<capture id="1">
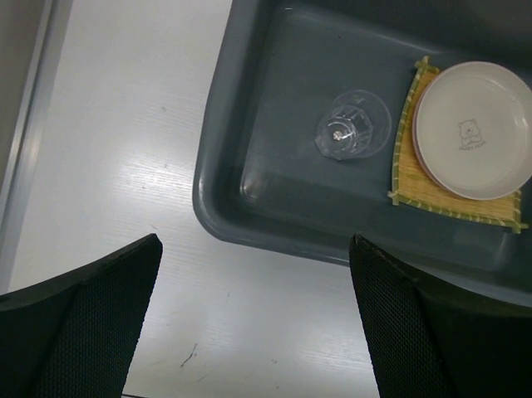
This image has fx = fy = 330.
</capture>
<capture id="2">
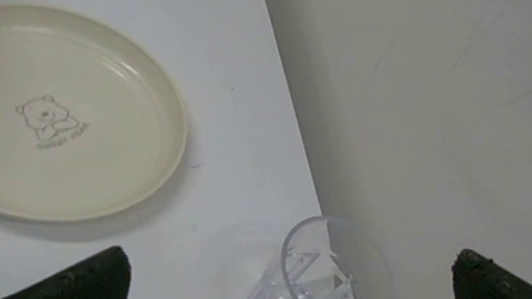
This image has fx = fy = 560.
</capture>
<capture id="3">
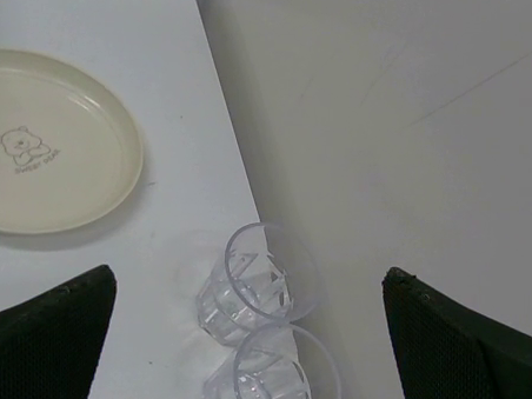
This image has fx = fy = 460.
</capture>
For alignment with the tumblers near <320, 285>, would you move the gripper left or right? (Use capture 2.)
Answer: right
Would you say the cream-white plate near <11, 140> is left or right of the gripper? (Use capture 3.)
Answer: left
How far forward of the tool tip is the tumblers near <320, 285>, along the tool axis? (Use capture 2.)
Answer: 15.0cm
